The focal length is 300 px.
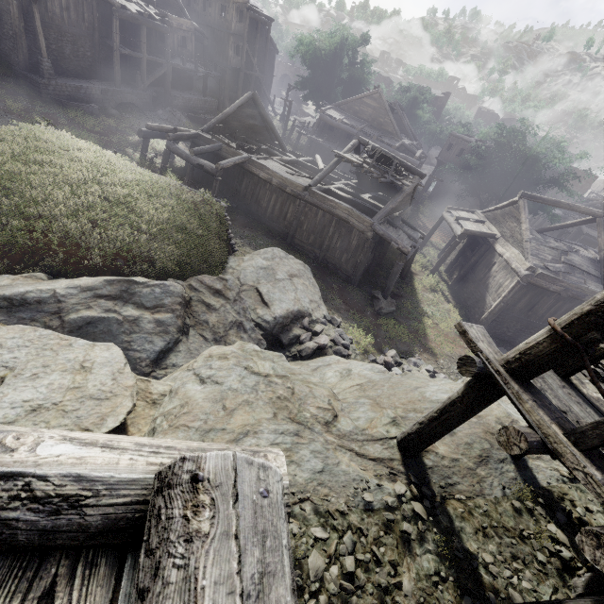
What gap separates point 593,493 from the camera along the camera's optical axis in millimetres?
2768

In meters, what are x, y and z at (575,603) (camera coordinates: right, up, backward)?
(2.48, -2.74, -2.74)

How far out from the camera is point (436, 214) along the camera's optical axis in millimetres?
37750

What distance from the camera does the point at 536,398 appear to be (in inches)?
142

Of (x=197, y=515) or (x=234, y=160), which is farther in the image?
(x=234, y=160)

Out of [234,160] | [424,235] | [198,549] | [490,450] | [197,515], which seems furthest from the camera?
[424,235]

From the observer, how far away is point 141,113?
25.7 m

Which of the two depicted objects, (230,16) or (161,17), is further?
(230,16)

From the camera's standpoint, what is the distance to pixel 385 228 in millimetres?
17109

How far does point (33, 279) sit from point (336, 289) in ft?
42.4

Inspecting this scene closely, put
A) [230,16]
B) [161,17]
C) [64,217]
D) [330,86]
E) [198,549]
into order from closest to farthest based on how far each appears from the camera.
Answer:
[198,549] → [64,217] → [161,17] → [230,16] → [330,86]

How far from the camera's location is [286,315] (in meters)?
12.2

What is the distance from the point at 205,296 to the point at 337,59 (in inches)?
1695

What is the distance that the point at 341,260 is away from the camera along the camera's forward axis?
712 inches

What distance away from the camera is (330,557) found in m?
3.92

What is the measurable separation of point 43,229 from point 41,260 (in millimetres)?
1007

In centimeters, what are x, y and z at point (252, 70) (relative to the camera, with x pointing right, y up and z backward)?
(-602, 2817, -3672)

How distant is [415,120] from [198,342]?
263ft

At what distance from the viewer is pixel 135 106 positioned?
2586 centimetres

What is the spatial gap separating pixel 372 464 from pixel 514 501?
2587mm

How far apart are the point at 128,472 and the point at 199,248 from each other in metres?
11.6

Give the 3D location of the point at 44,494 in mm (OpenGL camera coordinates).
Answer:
(-875, -653, -1027)

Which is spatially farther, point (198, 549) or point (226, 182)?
point (226, 182)
